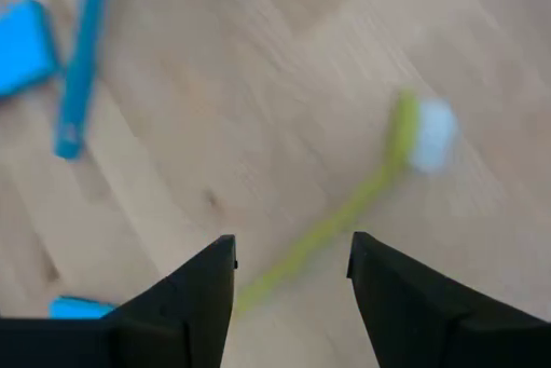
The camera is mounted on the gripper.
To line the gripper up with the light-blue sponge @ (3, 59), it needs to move 9 in left.
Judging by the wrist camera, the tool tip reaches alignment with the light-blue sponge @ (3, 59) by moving up.
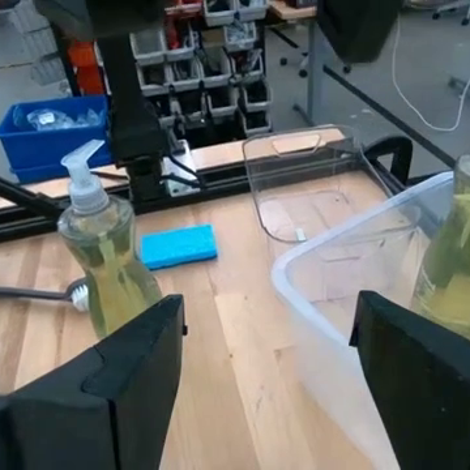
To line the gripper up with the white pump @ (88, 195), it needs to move 5 in left.
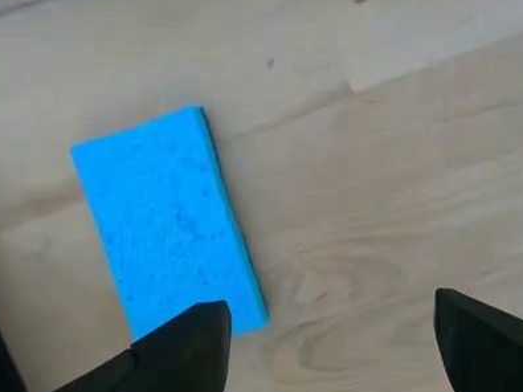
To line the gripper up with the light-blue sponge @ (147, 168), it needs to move 3 in left.
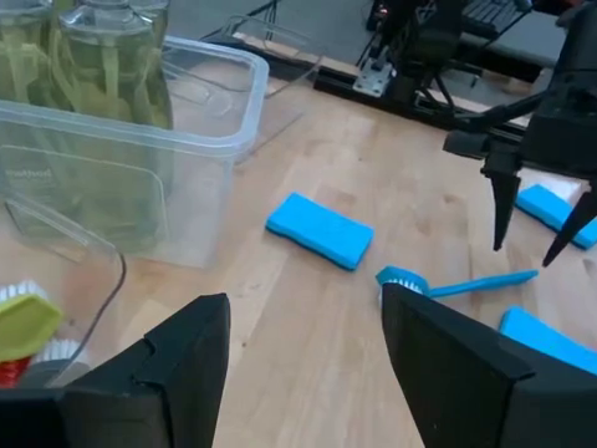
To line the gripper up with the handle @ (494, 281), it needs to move 9 in right.
